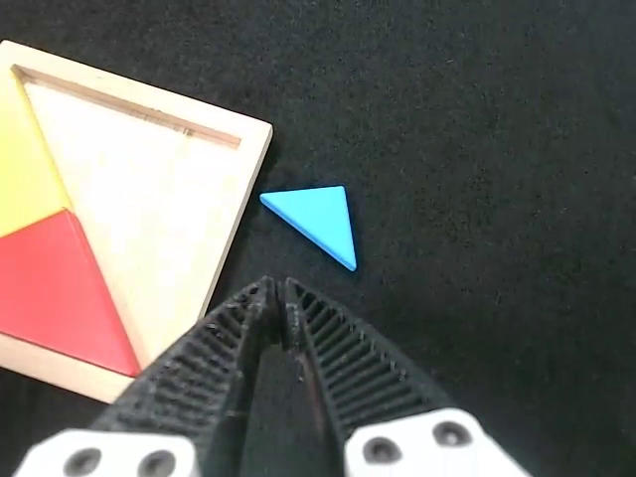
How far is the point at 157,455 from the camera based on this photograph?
74 mm

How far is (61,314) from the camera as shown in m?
0.163

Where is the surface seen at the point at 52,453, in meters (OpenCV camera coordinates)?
(-0.042, 0.036, 0.073)

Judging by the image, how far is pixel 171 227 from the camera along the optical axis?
0.581 feet

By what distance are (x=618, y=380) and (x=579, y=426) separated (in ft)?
0.082

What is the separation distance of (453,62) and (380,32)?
37mm

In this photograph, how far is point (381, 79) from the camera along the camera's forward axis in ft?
0.676

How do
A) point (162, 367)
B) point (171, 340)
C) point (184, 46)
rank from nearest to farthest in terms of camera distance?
point (162, 367) → point (171, 340) → point (184, 46)

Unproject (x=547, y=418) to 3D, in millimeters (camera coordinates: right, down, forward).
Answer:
(88, 70, 169)

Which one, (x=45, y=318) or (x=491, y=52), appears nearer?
(x=45, y=318)

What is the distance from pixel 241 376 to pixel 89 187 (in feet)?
0.399

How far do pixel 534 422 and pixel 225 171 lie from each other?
15.3 cm

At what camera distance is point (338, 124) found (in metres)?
0.198

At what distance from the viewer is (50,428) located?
15.8 centimetres

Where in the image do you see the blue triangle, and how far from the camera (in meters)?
(316, 222), 0.178 meters

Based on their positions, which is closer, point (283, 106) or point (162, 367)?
point (162, 367)

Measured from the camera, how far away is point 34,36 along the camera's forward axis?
0.658 feet

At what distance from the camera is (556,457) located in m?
0.165
